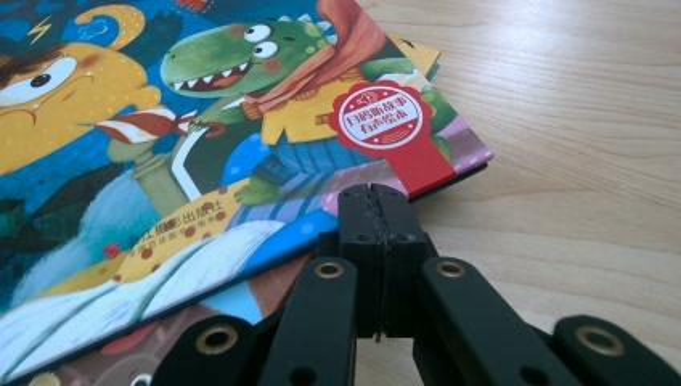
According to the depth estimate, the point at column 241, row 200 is 10 centimetres from the camera.
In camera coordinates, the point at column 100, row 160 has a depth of 11 centimetres.
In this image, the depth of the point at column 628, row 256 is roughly 12 centimetres.
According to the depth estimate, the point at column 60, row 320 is 9 centimetres from the camera.
